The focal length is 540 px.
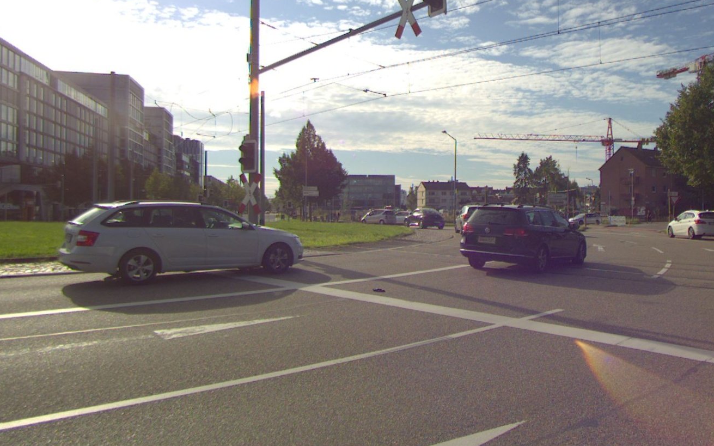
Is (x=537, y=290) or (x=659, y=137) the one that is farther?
(x=659, y=137)

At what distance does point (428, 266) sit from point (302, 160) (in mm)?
68438

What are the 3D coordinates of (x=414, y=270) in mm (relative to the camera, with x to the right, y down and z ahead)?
(1235, 969, 11404)

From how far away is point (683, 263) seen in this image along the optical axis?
1292cm

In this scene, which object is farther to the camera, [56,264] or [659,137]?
[659,137]

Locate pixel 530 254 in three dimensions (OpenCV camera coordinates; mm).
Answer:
(3831, 660, 11510)

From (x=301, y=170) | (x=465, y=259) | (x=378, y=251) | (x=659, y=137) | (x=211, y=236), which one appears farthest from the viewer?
(x=301, y=170)

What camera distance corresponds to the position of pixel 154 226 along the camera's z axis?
10.2 metres

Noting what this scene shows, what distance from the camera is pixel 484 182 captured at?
170ft

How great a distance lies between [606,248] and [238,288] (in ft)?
42.9

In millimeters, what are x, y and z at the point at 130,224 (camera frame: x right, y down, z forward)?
(-3994, 5, 10027)

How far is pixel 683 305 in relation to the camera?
25.0ft

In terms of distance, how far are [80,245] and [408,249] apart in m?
9.16

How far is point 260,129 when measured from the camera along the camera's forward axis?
3611cm

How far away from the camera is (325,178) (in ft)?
260

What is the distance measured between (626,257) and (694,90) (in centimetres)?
2717

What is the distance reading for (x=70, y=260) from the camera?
375 inches

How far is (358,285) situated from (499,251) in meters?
3.32

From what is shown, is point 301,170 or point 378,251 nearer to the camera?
point 378,251

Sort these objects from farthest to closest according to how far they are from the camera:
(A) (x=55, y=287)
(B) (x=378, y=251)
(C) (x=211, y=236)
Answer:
1. (B) (x=378, y=251)
2. (C) (x=211, y=236)
3. (A) (x=55, y=287)

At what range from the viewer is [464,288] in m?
8.96

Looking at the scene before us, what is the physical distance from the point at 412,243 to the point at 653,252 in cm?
767

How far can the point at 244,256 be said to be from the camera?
36.4ft
